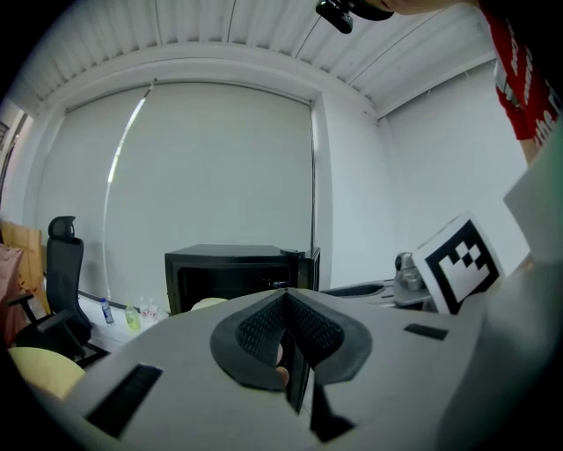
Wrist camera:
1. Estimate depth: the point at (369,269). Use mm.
Looks like 1070 mm.
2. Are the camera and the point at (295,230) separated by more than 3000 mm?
no
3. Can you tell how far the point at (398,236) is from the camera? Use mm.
Approximately 1230 mm.
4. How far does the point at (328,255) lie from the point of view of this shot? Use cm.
96.8 cm, roughly.
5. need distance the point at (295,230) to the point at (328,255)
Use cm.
Just about 32.5 cm.
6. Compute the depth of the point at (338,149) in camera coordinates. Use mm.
Looks like 1026 mm.
